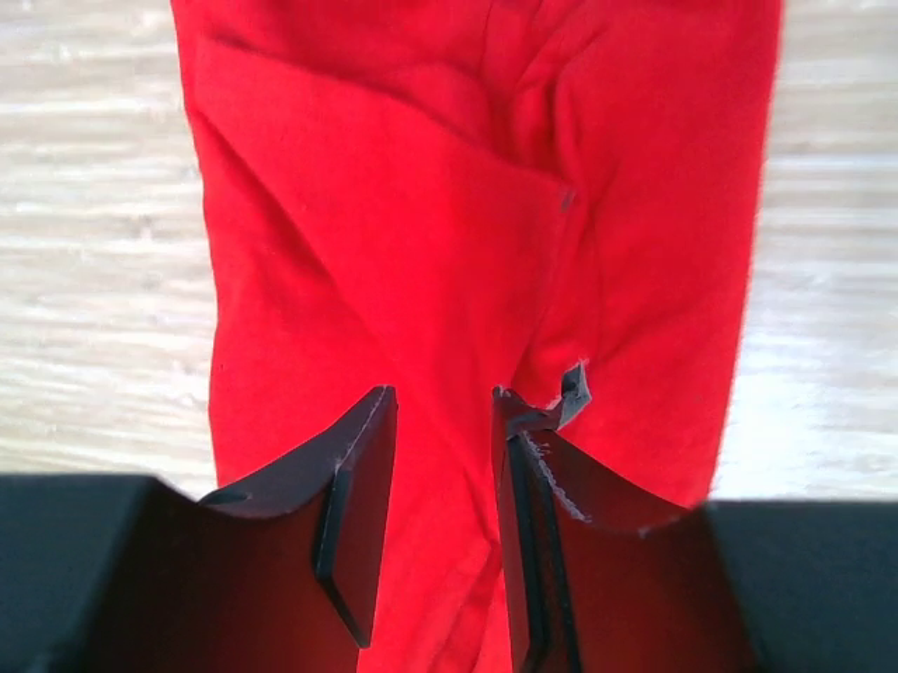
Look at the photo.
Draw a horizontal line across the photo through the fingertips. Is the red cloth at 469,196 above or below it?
Above.

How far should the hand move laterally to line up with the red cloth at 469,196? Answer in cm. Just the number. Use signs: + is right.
+0.9

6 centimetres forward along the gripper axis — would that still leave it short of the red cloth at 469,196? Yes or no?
Yes.

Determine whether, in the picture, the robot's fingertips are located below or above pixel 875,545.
Above.

